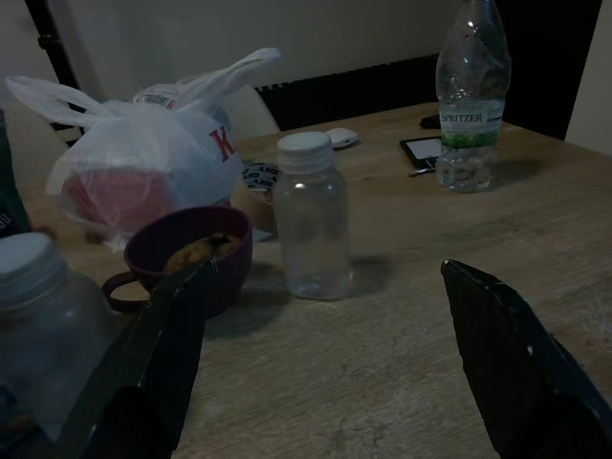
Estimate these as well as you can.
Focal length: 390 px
To grasp the cap at (304, 152), the gripper must open about 3.7 cm.
The small bottle at (309, 198) is roughly 5.3 cm across.
The true length of the small bottle at (309, 198), not its pixel size, is 13.0 cm.
The actual distance between the cap at (304, 152) and the small bottle at (309, 198) is close to 3.3 cm.
